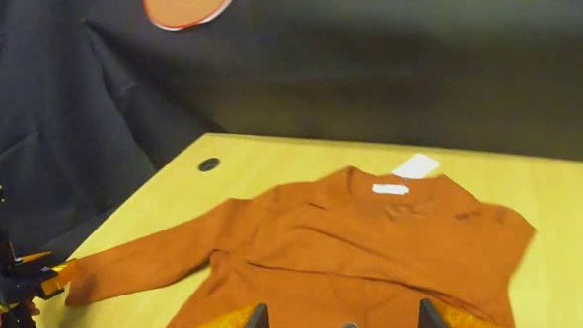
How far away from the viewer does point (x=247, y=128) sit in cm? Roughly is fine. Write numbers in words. Seventy-eight centimetres
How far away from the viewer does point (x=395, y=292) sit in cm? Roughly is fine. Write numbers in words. Thirty-three centimetres
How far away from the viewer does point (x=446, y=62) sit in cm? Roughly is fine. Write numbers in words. Forty-three centimetres
